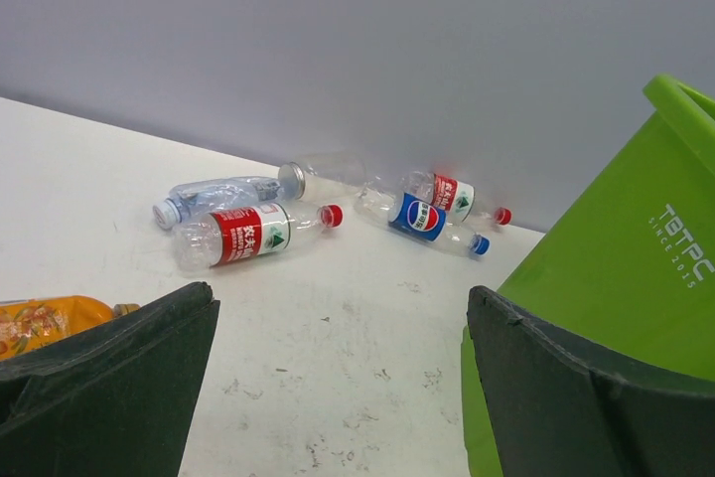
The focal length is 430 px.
After a 6.1cm push forward along its pointing axis, is the end effector still shy of the orange bottle?
A) Yes
B) No
A)
left or right of the gripper, the orange bottle?
A) left
B) right
A)
